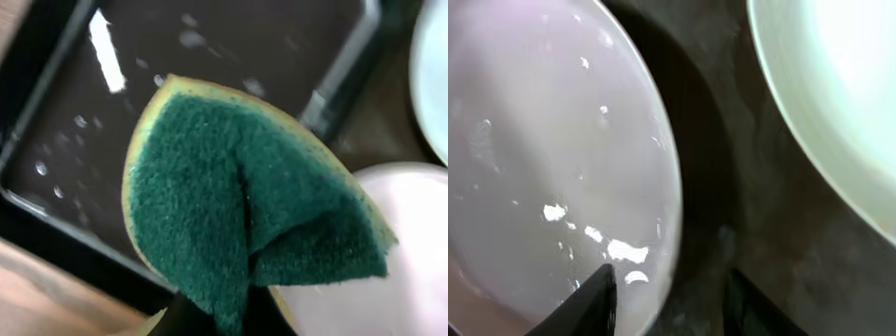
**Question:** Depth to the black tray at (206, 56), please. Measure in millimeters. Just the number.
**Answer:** 206

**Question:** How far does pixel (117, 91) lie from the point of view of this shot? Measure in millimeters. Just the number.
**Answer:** 209

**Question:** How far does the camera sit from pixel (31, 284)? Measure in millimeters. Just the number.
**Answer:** 234

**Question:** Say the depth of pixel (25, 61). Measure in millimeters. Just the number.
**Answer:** 183

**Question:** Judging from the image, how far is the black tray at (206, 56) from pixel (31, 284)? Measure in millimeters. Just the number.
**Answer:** 218

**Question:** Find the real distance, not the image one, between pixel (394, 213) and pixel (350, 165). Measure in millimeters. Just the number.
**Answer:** 50

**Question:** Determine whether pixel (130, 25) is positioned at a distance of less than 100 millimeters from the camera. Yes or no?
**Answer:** No.

